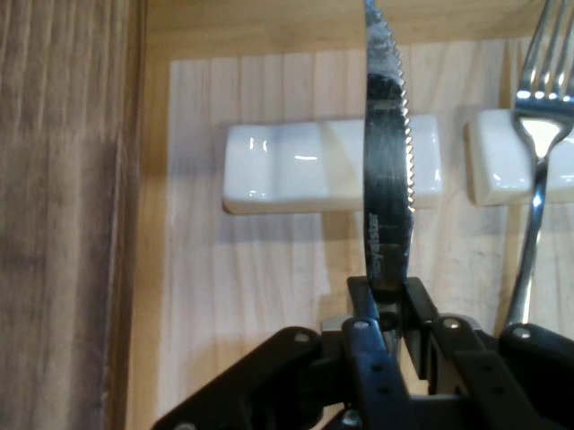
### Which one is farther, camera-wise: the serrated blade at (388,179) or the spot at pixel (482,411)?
serrated blade at (388,179)

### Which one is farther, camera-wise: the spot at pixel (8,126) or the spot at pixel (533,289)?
spot at pixel (533,289)

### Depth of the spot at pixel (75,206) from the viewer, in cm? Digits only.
17.4

